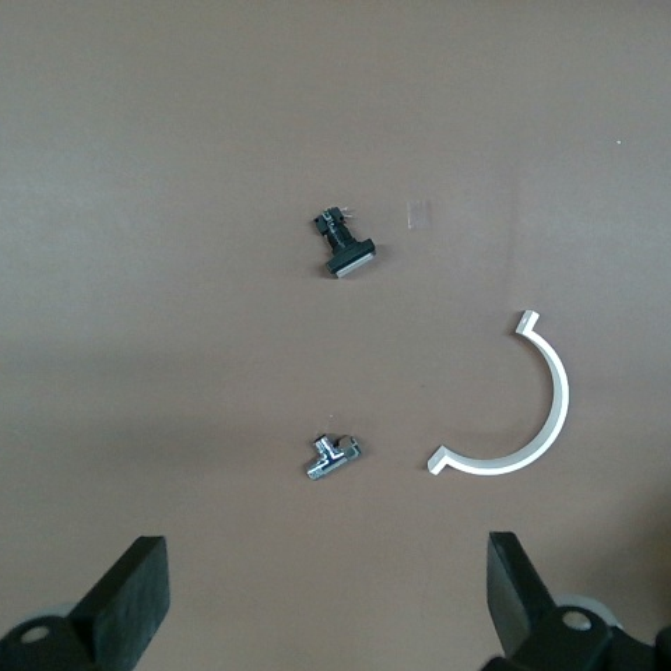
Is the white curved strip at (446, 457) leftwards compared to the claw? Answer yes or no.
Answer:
no
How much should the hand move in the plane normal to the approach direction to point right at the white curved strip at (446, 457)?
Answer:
Move 94 mm right and 92 mm down.
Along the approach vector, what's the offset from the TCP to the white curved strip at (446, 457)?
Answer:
The white curved strip at (446, 457): 389 mm.
